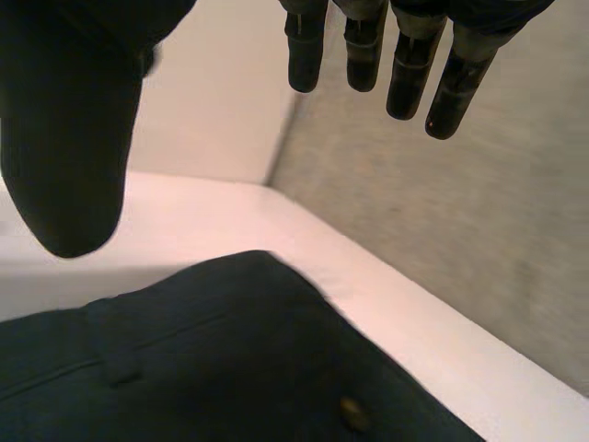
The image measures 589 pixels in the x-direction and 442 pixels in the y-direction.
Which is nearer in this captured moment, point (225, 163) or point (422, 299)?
point (422, 299)

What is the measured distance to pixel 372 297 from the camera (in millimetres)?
532

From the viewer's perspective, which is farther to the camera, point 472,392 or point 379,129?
point 379,129

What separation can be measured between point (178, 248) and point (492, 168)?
0.49 meters

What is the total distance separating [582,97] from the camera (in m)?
0.49

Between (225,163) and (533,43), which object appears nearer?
(533,43)

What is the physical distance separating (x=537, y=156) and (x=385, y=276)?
0.970 feet

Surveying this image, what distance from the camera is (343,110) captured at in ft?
2.58

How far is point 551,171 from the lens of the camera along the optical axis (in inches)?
20.30

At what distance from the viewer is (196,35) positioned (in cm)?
67.2

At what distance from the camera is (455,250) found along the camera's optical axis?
0.61 meters

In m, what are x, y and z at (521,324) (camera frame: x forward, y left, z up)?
(0.538, -0.344, -0.160)

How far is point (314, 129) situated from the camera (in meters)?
0.85

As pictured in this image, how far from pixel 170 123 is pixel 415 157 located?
48.0 centimetres

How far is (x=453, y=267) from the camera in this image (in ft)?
2.00

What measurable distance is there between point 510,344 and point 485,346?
2.68 inches

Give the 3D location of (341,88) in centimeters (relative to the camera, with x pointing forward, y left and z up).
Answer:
(79.1, -11.1, 28.2)

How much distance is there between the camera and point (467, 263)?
0.60 meters

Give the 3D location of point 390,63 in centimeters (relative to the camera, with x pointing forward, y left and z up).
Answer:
(70.3, -19.4, 30.0)

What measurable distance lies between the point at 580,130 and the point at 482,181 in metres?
0.14

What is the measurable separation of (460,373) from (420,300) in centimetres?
17.1

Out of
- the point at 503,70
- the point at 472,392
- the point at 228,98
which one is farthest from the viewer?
the point at 228,98

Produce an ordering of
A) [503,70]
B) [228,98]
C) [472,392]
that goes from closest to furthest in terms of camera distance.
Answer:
[472,392], [503,70], [228,98]
